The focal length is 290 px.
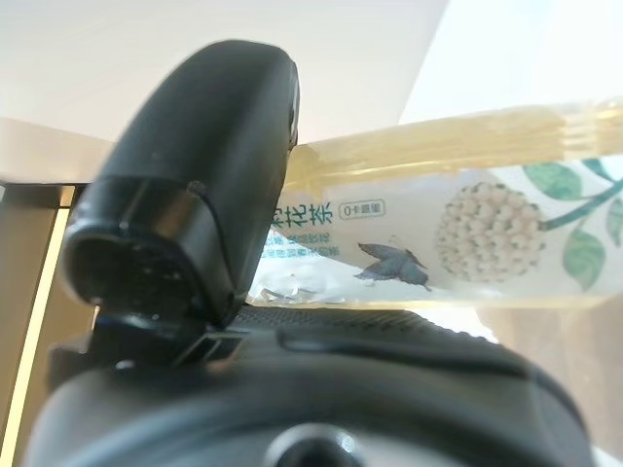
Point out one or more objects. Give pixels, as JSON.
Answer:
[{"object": "bottle", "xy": [467, 229]}]

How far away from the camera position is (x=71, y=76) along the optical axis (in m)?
0.30

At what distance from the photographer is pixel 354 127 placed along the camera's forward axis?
0.35 meters

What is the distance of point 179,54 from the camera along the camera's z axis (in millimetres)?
269
